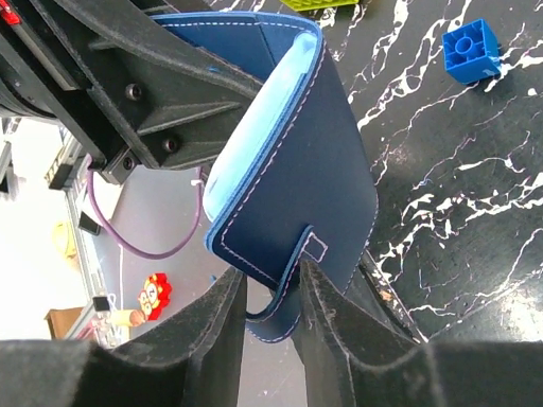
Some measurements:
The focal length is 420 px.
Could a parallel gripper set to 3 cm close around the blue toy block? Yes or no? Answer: No.
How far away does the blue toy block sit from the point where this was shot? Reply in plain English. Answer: The blue toy block sits about 32.4 cm away.
